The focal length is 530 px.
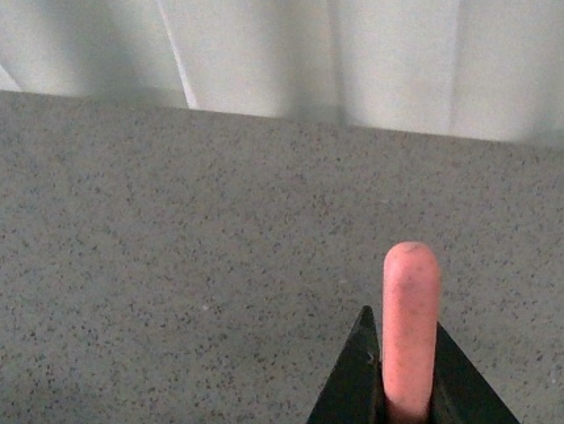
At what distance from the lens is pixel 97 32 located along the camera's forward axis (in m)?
0.456

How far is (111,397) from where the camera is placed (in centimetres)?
29.7

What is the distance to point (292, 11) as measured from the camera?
37.2 cm

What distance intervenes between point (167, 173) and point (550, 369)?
0.944ft

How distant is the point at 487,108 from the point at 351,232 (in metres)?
0.135

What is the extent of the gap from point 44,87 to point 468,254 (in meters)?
0.392

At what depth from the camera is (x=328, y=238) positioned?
0.341m

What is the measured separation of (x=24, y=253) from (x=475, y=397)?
362 millimetres

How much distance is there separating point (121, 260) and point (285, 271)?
0.111m

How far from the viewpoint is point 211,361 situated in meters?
0.300

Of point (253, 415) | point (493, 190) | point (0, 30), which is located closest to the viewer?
point (253, 415)

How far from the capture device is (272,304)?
31.7cm

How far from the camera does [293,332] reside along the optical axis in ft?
0.992

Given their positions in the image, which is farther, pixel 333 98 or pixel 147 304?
pixel 333 98

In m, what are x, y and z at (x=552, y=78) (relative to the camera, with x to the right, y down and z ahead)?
(0.187, -0.092, 0.342)

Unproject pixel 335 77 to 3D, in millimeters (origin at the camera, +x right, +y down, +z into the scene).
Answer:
(43, -106, 408)

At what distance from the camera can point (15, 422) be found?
0.977ft

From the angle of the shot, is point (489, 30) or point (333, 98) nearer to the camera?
point (489, 30)

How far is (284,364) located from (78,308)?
13.7 centimetres

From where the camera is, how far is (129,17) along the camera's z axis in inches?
17.35

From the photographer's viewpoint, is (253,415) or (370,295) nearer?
(253,415)

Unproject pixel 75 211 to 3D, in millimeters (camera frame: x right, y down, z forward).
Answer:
(-147, -1, 391)

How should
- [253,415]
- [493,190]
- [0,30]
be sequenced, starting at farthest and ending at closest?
[0,30] → [493,190] → [253,415]
